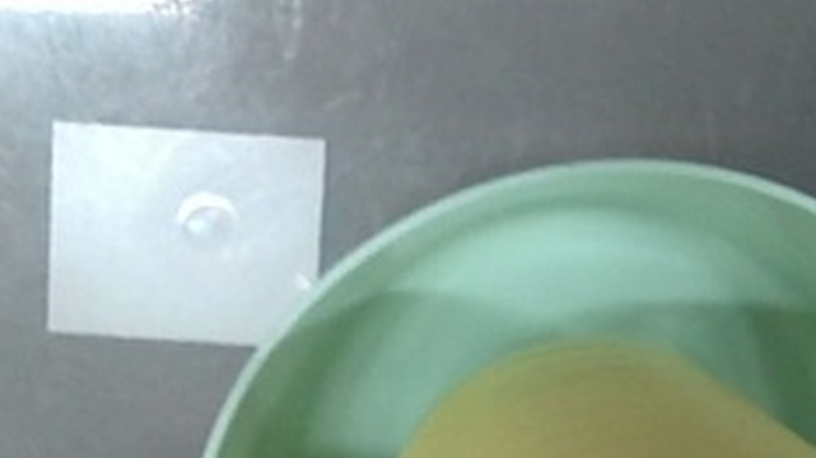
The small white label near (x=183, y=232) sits 22.5cm from the camera.
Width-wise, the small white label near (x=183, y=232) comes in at 4.4cm.
